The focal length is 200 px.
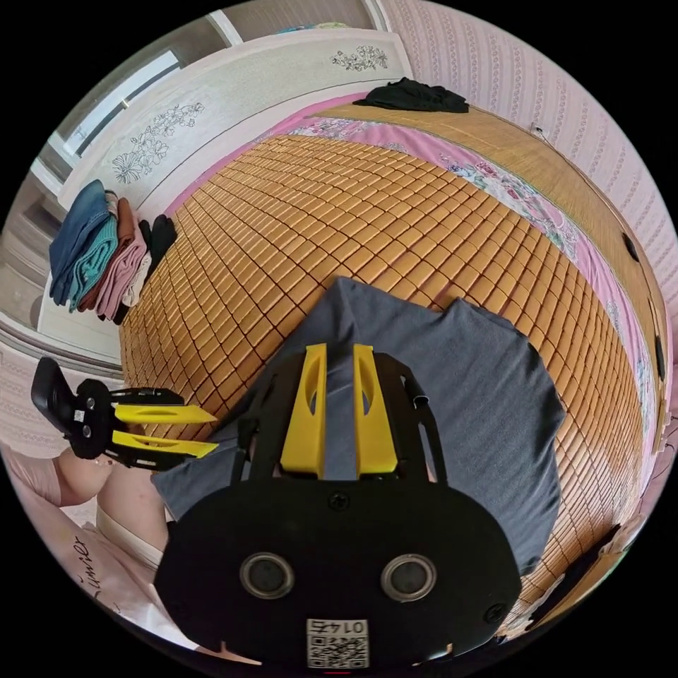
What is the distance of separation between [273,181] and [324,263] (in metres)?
0.279

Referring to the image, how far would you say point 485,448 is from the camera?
0.150m

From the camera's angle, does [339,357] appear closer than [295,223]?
Yes

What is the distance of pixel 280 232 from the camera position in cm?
25.9

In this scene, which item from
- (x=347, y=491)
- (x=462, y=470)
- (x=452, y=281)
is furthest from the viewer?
(x=452, y=281)

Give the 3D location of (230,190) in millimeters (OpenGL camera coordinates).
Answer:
(-262, 375, -343)

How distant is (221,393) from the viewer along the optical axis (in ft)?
0.703

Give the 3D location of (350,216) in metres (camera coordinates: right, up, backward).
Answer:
(0.015, 0.183, -0.243)

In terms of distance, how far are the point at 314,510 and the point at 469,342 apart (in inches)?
7.84

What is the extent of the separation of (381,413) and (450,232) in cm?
26.1

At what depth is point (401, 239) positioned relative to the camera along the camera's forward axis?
22.0 centimetres

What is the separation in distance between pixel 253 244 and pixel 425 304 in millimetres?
261

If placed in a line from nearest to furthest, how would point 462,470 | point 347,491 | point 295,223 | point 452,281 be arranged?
point 347,491 < point 462,470 < point 452,281 < point 295,223

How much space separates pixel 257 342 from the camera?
0.727 feet

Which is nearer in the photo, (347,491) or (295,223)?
(347,491)

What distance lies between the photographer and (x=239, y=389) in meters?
0.211

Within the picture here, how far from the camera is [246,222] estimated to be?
287mm

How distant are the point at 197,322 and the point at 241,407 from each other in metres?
0.155

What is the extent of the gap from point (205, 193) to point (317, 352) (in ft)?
2.058

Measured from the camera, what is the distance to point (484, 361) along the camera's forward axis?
169 mm

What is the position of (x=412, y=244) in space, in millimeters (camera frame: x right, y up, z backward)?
(90, 128, -218)

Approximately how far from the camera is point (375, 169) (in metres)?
0.265

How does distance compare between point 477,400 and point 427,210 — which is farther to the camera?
point 427,210
